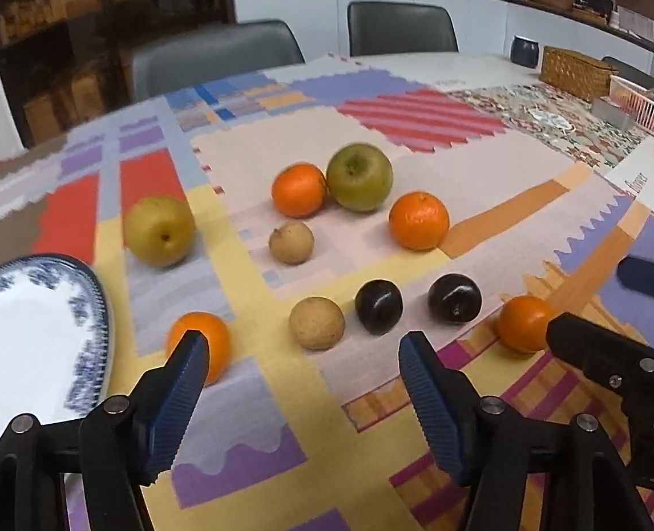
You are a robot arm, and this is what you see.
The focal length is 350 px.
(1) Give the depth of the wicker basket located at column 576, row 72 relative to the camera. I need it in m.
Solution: 0.571 meters
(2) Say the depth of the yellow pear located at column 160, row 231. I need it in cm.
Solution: 19.8 centimeters
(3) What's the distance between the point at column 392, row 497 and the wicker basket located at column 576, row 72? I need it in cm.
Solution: 89.6 centimeters
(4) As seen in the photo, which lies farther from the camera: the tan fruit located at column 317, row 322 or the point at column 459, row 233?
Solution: The point at column 459, row 233
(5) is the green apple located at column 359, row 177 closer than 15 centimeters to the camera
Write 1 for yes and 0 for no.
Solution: 0
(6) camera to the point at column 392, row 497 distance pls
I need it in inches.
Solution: 4.9 inches
